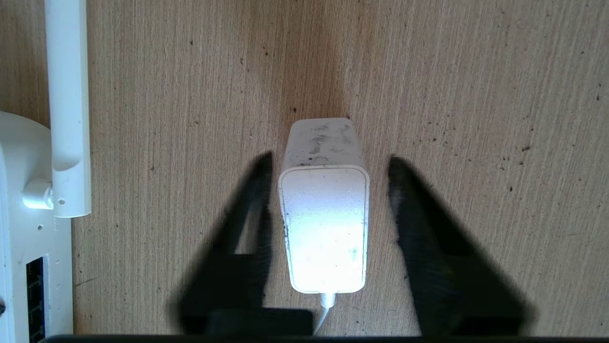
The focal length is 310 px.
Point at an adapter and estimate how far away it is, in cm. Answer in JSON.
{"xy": [326, 223], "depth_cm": 9.8}
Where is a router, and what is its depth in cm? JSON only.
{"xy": [29, 237], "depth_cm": 14.0}
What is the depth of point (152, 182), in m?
0.158
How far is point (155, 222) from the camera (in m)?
0.163
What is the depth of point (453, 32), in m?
0.136
